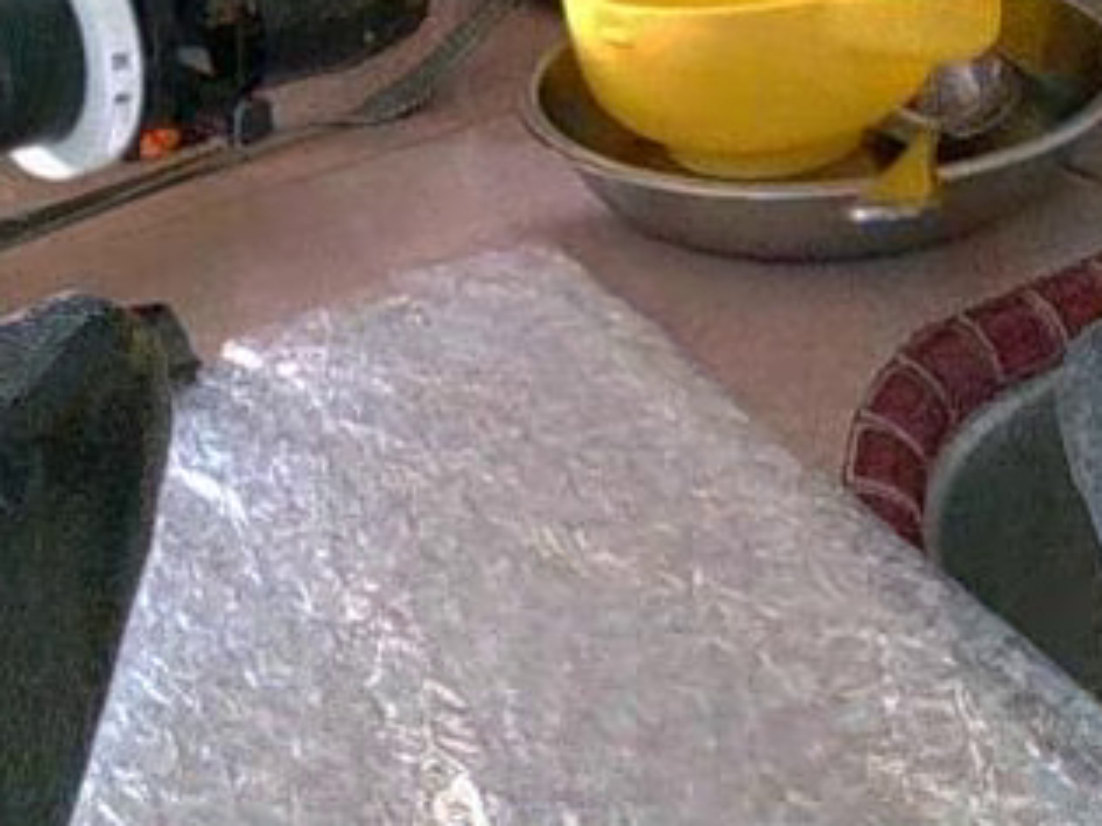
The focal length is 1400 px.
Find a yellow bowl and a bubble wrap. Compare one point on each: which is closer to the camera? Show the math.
Yellow bowl: pixel (746, 33), depth ≈ 35.2 cm
Bubble wrap: pixel (557, 778), depth ≈ 20.4 cm
Comparison: 20.4 < 35.2
Closer to the camera: bubble wrap
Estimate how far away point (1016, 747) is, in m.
0.195
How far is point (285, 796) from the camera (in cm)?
21.0
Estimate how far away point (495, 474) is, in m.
0.272
